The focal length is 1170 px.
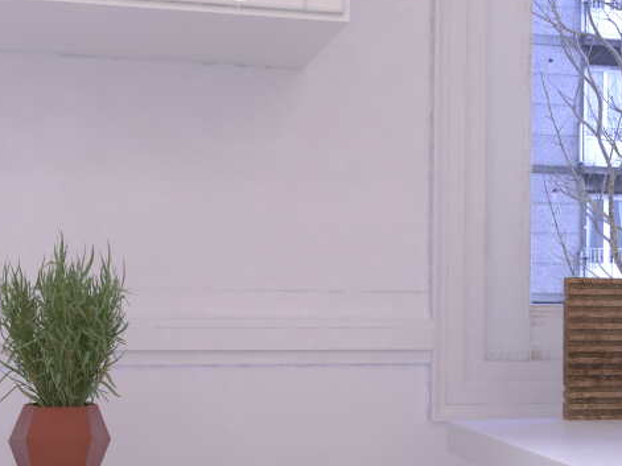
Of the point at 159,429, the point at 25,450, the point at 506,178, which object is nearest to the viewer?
the point at 25,450

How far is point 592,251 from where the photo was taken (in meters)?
5.81

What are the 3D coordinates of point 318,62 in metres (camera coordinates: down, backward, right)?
(-0.31, -2.17, 0.02)

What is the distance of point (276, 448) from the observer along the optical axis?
212cm

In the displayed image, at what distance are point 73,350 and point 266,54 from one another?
711 mm

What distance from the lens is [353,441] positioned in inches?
84.4

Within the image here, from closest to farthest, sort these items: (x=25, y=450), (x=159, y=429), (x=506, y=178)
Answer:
(x=25, y=450) < (x=159, y=429) < (x=506, y=178)

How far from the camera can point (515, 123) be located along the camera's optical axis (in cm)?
227

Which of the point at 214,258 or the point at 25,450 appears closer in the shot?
the point at 25,450

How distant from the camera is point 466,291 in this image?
2.19 metres

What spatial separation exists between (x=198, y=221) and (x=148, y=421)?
0.36 m

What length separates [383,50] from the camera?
219 centimetres

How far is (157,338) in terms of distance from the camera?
2.06 m

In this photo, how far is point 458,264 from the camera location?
2.19m

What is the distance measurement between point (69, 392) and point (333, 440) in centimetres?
69

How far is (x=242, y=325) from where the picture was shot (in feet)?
6.87

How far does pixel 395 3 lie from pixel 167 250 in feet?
2.06

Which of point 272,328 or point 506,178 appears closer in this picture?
point 272,328

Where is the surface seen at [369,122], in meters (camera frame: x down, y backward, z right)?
(-0.21, -2.18, 0.11)

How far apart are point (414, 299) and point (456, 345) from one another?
0.12m

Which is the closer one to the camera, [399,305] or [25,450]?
[25,450]

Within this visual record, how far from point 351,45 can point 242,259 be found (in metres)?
0.45

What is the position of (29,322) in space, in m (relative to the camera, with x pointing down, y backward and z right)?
(0.12, -1.60, -0.37)
